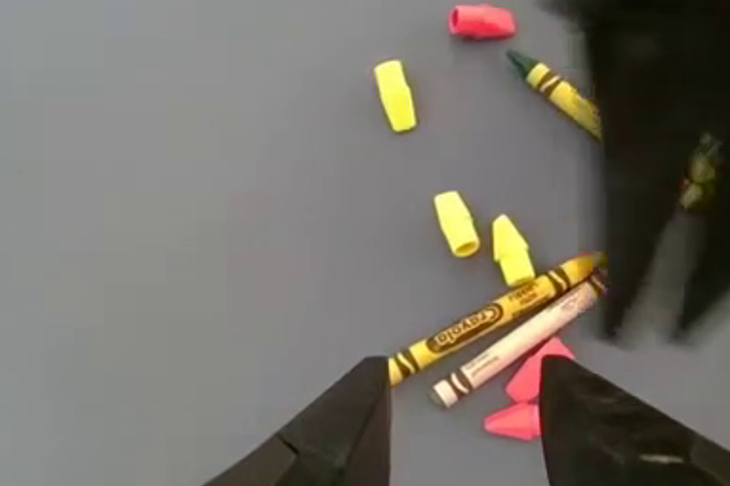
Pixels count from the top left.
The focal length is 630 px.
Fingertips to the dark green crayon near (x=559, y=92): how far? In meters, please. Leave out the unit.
0.157
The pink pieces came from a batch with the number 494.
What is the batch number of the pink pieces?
494
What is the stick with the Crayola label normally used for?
Drawing and colouring
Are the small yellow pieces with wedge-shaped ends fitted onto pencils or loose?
They are lying loose on the grey surface, not fitted onto pencils.
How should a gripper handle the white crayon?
Grip it gently around the middle so that it doesn't snap.
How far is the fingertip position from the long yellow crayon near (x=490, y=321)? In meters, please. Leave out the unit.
0.106
